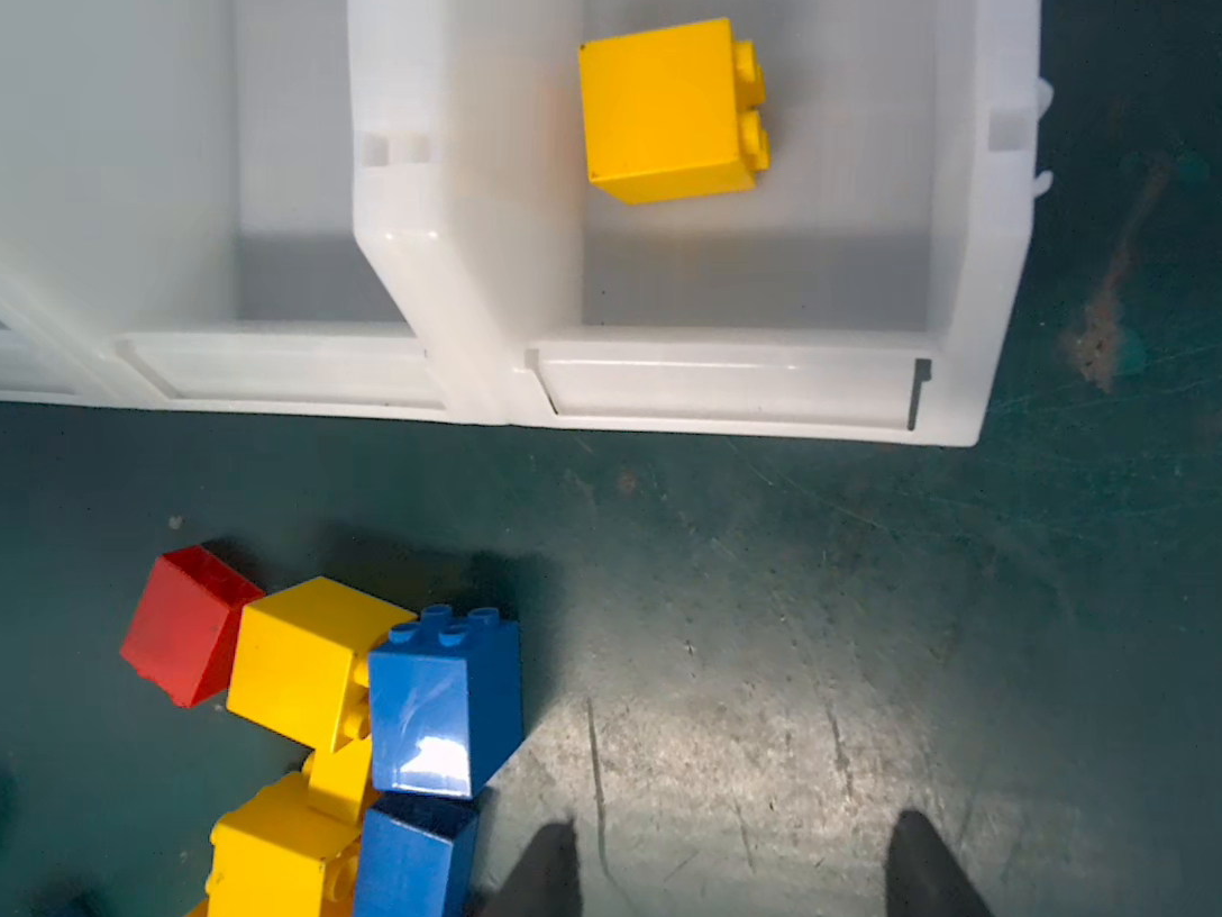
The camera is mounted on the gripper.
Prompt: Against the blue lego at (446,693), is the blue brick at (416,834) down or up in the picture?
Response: down

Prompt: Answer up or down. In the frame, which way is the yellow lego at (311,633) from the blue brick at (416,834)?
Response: up

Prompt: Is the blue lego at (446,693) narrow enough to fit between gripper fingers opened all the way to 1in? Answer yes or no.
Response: no

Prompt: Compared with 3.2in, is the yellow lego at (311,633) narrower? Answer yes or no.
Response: yes

